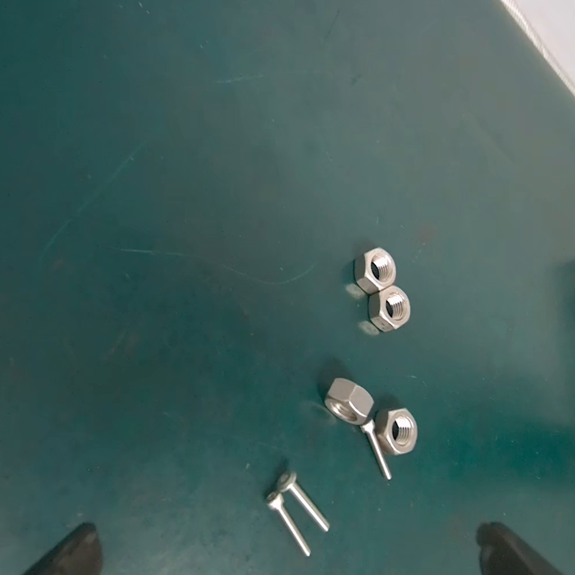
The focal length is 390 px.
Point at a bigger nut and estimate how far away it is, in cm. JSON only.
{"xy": [388, 304], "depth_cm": 23.6}
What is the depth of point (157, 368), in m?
0.176
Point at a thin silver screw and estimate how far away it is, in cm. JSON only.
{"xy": [274, 499], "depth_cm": 18.8}
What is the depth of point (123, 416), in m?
0.167
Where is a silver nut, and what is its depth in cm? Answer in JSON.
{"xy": [350, 402], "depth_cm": 19.4}
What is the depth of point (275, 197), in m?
0.220
